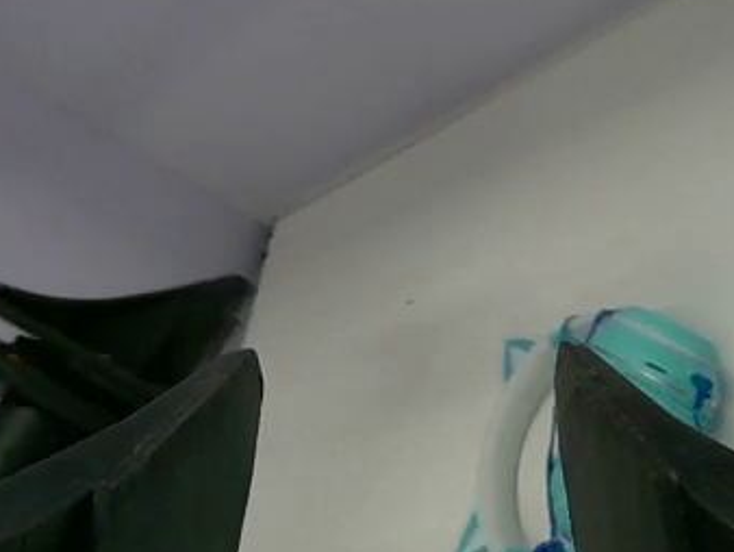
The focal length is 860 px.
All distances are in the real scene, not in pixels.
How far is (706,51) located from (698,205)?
0.141m

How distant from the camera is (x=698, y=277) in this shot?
0.544 meters

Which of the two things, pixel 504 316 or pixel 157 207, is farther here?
pixel 157 207

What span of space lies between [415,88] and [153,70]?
27.9cm

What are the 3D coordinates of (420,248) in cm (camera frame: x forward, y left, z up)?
(80.4, -5.1, 2.6)

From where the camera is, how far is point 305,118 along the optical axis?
0.939 meters

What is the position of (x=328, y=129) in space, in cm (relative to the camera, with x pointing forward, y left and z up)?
(94.6, 4.0, 16.1)

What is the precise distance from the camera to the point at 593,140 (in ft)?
2.246

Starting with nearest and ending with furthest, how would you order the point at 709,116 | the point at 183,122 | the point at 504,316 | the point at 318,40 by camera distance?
the point at 709,116 → the point at 504,316 → the point at 318,40 → the point at 183,122

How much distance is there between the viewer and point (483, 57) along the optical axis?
2.693ft

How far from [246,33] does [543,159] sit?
1.070 feet

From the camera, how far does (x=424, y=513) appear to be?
0.638 m

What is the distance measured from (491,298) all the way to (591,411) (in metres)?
0.583

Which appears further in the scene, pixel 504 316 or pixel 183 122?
pixel 183 122

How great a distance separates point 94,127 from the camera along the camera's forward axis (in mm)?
1019

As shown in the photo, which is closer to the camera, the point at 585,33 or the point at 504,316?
the point at 504,316

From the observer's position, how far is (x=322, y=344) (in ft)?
2.821

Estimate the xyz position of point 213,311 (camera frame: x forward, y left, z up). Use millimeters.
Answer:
(437, 76, -18)

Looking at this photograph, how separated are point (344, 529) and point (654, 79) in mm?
438

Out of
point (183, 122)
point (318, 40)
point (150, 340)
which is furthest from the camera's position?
point (183, 122)

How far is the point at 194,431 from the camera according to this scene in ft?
0.368

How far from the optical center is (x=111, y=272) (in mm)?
1012

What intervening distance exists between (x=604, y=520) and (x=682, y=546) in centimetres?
3.6
